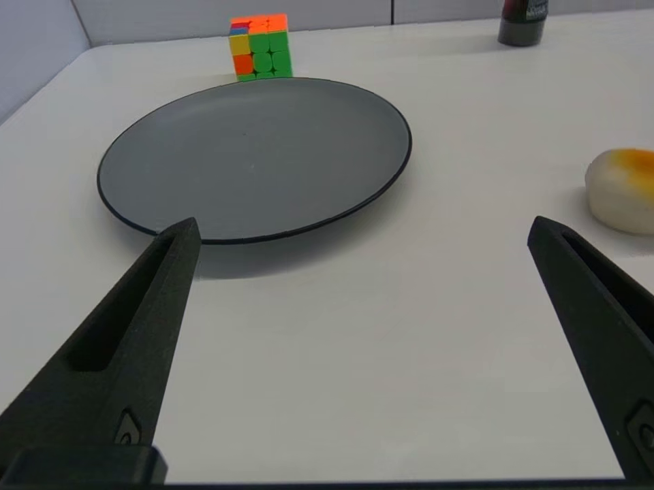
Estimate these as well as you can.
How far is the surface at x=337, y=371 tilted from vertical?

90°.

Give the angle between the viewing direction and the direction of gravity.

48°.

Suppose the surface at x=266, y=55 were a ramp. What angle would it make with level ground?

89°.

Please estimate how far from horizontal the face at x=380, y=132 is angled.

22°.

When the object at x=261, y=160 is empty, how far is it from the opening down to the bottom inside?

1.6 centimetres.

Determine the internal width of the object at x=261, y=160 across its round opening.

20.7 centimetres.

